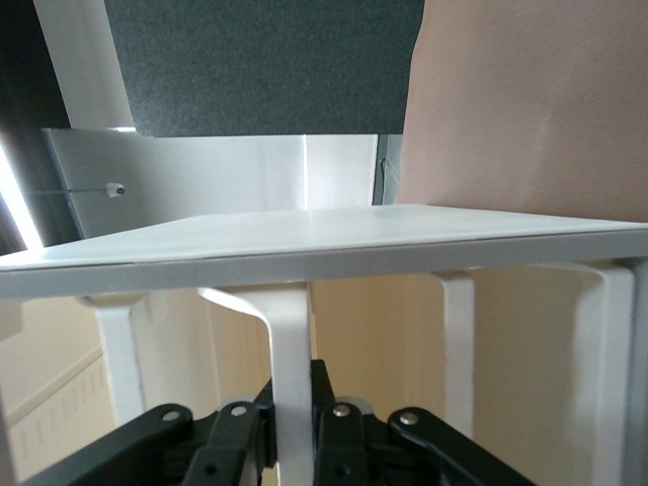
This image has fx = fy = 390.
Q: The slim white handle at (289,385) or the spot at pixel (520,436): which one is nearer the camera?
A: the slim white handle at (289,385)
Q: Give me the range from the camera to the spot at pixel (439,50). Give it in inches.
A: 16.7 inches
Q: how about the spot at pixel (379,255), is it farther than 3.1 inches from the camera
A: yes
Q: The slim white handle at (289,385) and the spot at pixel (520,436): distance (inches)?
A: 6.9 inches
